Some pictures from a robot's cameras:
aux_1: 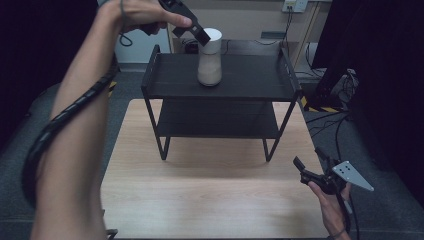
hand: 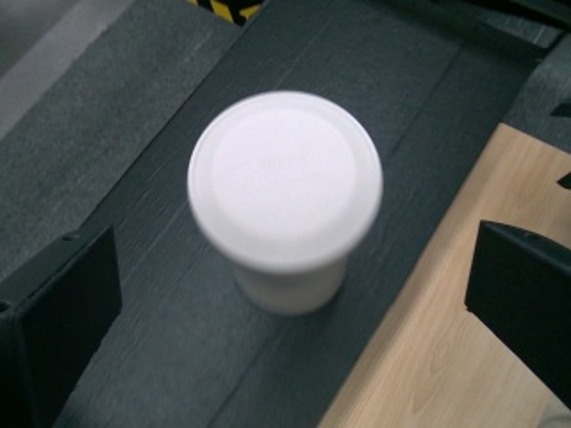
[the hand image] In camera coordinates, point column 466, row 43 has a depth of 29.2 inches.
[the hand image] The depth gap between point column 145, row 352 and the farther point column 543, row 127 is 35.6 inches.
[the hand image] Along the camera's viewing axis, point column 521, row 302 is 3.5 inches out.
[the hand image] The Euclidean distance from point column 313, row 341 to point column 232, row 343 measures 4.6 inches.
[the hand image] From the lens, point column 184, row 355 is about 21.7 inches away.
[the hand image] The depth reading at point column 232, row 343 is 22.0 inches.
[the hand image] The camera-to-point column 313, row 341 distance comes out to 22.1 inches.
